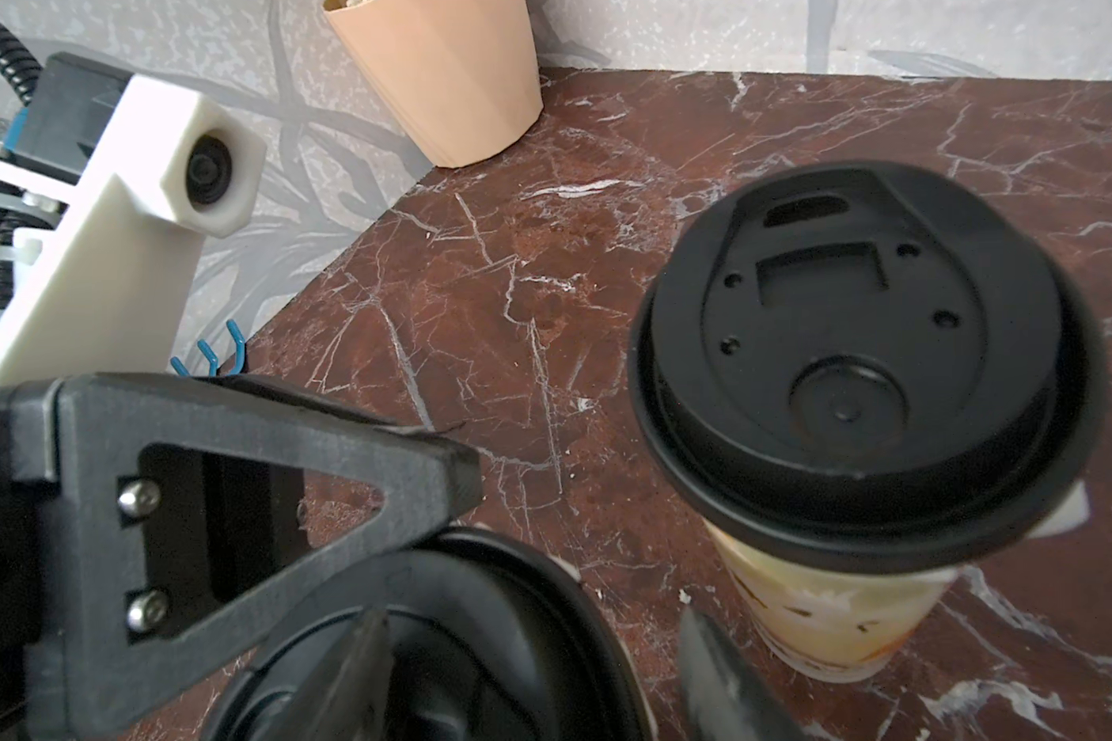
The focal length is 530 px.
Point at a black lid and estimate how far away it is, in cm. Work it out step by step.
Position in the image: (867, 378)
Edges: (732, 535), (998, 214)
Apparent size = sqrt((998 - 732)^2 + (535 - 214)^2) = 417 px
Actual size ≈ 7.8 cm
Depth = focal length * actual size / apparent size = 530 * 7.8 / 417 = 9.9 cm
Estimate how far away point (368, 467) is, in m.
0.115
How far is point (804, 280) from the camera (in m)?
0.119
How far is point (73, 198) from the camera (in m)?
0.132
